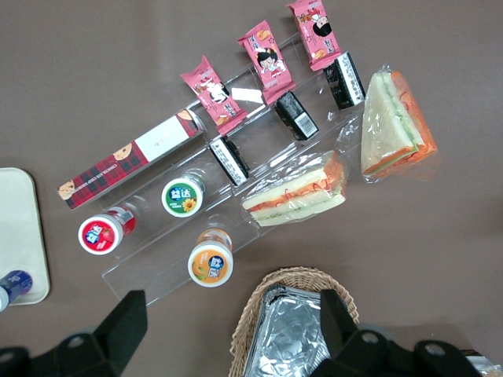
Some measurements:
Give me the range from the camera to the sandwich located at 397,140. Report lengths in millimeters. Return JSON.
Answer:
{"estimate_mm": 348}
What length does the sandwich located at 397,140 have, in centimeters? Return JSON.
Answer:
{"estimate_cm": 12.1}
